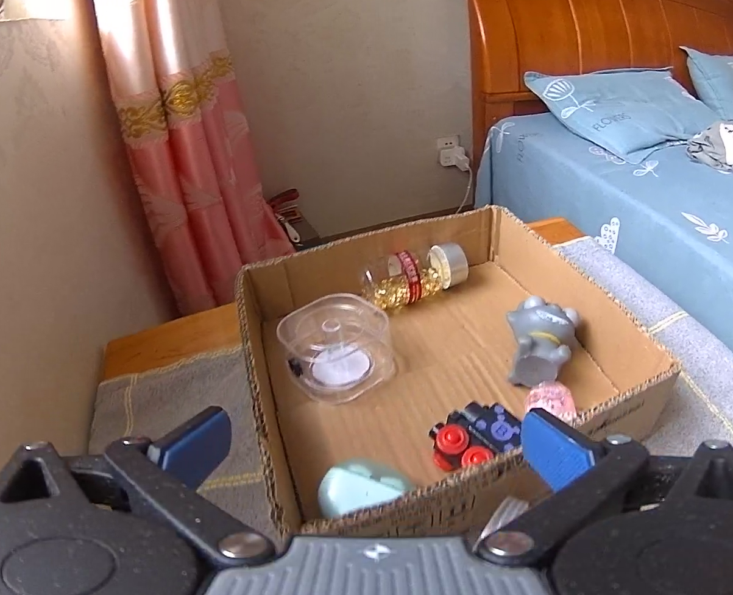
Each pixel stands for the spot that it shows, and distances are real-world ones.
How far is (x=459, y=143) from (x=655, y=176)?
740mm

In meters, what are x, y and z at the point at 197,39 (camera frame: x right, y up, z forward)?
(-0.277, 0.419, 0.615)

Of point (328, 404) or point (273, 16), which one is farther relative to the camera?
point (273, 16)

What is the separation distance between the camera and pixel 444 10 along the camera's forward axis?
3.933ft

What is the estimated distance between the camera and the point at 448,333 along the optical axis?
0.375 m

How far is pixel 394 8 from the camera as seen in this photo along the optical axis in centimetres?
116.7

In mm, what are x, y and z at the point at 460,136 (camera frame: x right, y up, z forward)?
(322, 553, 1471)

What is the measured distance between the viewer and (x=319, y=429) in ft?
0.995

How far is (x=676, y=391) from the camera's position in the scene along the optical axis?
0.303 m

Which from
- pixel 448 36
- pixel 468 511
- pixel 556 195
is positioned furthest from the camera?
pixel 448 36

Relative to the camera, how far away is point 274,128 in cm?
128.2

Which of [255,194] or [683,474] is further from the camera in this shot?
[255,194]

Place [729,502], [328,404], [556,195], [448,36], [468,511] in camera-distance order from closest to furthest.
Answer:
[729,502]
[468,511]
[328,404]
[556,195]
[448,36]

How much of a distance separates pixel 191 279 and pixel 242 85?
75.3cm

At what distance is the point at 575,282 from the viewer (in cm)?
32.9

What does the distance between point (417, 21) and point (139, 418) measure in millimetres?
1331

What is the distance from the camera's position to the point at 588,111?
1.075 metres

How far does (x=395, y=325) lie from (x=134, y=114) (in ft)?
1.531

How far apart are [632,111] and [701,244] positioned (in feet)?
2.069

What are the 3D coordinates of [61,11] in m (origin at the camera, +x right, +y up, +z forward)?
(-0.398, 0.372, 0.400)

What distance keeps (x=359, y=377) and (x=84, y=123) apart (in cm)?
49.2

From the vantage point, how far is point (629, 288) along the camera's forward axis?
1.366ft

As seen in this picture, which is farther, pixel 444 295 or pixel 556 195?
pixel 556 195
